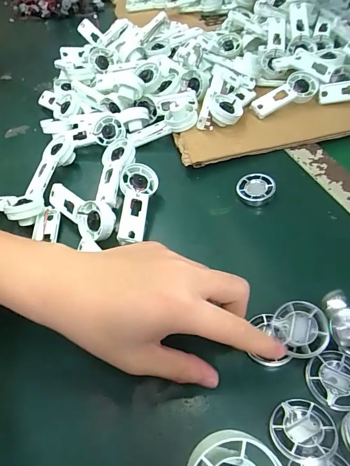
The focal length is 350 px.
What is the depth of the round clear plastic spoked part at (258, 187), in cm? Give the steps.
Endpoints: (235, 189), (275, 189)
Actual span: about 4.3 cm
Span in the image = 275 - 235 = 40 px
Distance = focal length * actual span / span in the image = 350 * 4.3 / 40 = 37.6 cm
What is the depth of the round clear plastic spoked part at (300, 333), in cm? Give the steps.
Endpoints: (271, 329), (329, 329)
Actual span: about 4.1 cm
Span in the image = 329 - 271 = 58 px
Distance = focal length * actual span / span in the image = 350 * 4.1 / 58 = 24.7 cm
